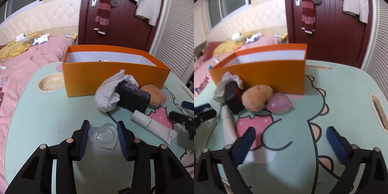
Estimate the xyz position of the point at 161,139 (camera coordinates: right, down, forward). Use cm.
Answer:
(10.5, 6.9, 11.2)

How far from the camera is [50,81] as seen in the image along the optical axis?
0.733ft

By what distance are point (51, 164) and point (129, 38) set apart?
104.8cm

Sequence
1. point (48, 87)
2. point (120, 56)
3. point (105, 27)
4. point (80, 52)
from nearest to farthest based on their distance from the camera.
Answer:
point (48, 87)
point (80, 52)
point (120, 56)
point (105, 27)

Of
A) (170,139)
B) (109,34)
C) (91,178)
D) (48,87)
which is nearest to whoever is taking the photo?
(91,178)

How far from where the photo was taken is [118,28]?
0.703 metres

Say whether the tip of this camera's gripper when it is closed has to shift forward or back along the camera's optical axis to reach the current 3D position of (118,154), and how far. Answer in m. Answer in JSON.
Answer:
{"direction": "back", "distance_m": 0.030}

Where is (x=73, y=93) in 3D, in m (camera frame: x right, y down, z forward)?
(-0.043, -0.006, 0.165)

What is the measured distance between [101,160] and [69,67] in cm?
13.6

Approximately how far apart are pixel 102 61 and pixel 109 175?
0.158m

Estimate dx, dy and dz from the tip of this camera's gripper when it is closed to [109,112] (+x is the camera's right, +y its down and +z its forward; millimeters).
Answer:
(13, -14, 19)

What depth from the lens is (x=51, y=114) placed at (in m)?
0.137

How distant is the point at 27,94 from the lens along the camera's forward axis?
16.6cm

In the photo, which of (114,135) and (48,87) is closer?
(114,135)

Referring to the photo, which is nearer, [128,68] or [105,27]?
[128,68]

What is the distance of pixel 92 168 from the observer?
8.6 centimetres

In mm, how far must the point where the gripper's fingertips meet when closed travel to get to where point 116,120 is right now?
26

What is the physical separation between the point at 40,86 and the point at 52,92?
2.21 inches

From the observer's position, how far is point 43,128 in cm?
11.8

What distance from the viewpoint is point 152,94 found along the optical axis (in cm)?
14.6

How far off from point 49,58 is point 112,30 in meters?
0.682

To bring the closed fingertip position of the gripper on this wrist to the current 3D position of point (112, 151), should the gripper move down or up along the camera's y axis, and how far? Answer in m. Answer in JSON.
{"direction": "down", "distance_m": 0.032}

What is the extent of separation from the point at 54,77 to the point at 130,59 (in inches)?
9.50

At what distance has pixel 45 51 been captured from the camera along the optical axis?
17.34 inches

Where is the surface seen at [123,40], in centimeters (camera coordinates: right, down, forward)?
(26.9, -59.4, 79.2)

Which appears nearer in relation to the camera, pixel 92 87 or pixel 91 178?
pixel 91 178

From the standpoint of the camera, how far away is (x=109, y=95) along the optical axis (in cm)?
12.5
